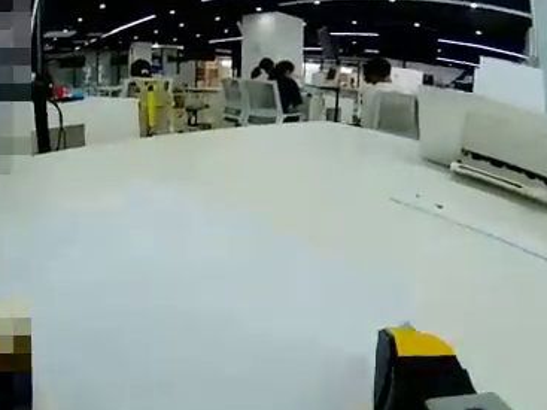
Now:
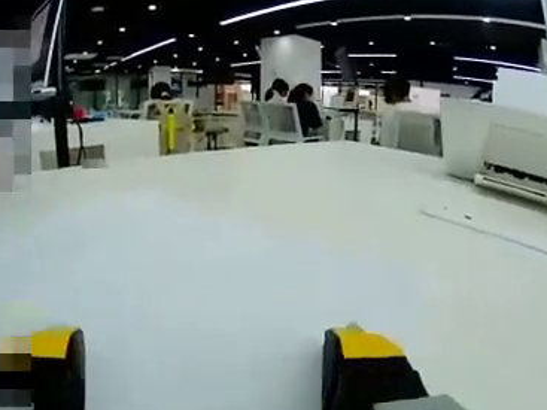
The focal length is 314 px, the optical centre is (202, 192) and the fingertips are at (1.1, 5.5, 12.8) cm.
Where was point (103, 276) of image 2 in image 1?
[87, 269]
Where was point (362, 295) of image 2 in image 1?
[343, 292]
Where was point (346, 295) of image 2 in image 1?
[327, 292]
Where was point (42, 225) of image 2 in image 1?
[27, 218]
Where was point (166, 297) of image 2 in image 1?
[146, 289]
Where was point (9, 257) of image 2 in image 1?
out of view
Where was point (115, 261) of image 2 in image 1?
[98, 253]
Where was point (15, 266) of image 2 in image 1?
[3, 262]
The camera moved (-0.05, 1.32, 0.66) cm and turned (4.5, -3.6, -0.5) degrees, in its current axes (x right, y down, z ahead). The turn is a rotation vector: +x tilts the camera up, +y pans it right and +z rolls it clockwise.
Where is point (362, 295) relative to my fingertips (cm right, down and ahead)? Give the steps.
In image 1: (343, 292)
Lens distortion: too large to triangulate
Estimated depth ~ 15.0 cm
Right of the camera ~ 8.9 cm
Down from the camera ~ 5.7 cm
From the fingertips = (right, down, depth) - fingertips = (8.9, 5.7, 15.0) - (1.1, 5.5, 12.8) = (7.8, 0.2, 2.2) cm
Between the fingers? no
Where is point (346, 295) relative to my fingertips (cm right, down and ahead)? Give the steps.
In image 1: (327, 292)
Lens distortion: too large to triangulate
Estimated depth ~ 15.2 cm
Right of the camera ~ 7.9 cm
Down from the camera ~ 5.7 cm
From the fingertips = (right, down, depth) - fingertips = (7.9, 5.7, 15.2) - (1.1, 5.5, 12.8) = (6.8, 0.2, 2.4) cm
Between the fingers? no
